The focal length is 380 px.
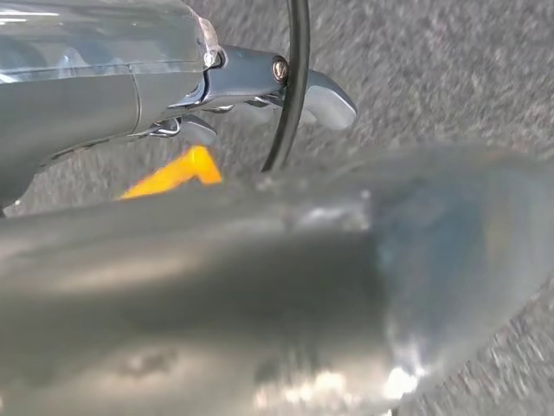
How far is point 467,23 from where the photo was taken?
557 millimetres

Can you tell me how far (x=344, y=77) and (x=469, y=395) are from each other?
64.8 centimetres

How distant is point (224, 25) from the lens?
649 millimetres

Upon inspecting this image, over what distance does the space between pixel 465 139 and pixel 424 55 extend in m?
0.145

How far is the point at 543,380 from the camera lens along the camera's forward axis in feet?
2.269

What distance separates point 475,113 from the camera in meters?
0.588

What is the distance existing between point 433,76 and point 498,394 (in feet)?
1.966

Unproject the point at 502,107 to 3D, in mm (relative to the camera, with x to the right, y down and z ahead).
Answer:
(336, -151, 577)

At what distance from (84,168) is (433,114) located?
28.12 inches

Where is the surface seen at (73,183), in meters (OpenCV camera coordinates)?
(-0.471, -0.057, 0.839)

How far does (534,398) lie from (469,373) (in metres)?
0.115

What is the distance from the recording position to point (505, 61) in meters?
0.559

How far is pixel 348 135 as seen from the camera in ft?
2.129

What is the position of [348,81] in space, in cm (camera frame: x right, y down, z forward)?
(11.7, -20.8, 62.4)

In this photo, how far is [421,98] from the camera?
60.2 centimetres

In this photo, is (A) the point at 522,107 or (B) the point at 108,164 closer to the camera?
(A) the point at 522,107

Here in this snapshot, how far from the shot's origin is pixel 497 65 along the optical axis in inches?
22.15

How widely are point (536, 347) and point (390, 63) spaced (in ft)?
1.811

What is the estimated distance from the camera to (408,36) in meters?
0.582
